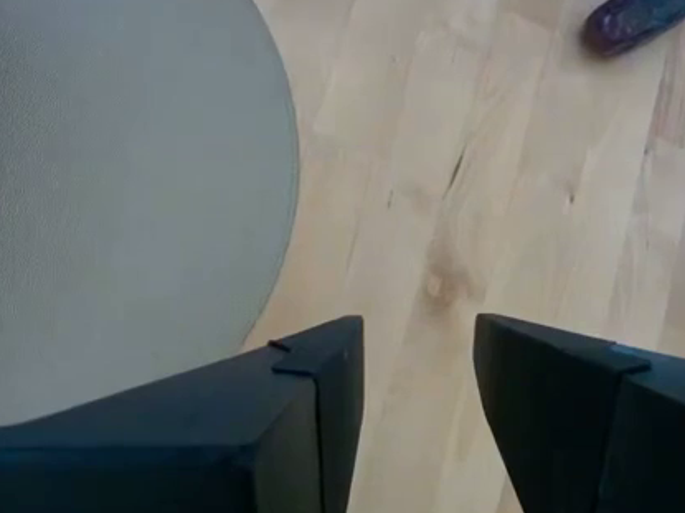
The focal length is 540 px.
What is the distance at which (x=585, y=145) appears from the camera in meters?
0.376

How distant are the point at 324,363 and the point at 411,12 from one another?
1.105 ft

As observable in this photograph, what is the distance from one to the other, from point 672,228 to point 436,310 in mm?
202

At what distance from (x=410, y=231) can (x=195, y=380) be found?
288 mm

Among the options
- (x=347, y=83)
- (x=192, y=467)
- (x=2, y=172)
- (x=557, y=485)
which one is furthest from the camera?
(x=347, y=83)

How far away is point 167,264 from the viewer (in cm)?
30.9

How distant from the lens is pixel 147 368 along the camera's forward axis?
0.303 metres

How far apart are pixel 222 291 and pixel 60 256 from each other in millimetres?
88

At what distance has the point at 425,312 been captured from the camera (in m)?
0.341

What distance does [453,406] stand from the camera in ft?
1.118

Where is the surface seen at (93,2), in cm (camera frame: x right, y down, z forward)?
(-14.3, -14.6, 30.9)

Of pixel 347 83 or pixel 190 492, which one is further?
pixel 347 83

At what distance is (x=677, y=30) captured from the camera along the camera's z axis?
0.401 meters

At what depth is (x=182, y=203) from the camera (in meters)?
0.313

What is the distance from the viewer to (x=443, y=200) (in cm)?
34.9

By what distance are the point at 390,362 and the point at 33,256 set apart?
211 millimetres

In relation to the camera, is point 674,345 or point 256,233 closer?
point 256,233

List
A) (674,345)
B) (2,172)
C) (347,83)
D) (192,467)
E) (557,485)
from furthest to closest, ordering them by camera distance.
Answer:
1. (674,345)
2. (347,83)
3. (2,172)
4. (557,485)
5. (192,467)

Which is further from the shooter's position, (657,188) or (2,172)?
(657,188)

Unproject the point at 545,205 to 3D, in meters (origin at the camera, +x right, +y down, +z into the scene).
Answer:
(0.141, -0.036, 0.366)

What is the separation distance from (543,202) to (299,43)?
195 mm

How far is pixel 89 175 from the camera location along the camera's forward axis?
30.3 centimetres

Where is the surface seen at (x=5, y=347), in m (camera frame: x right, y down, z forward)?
(-0.177, 0.048, 0.288)
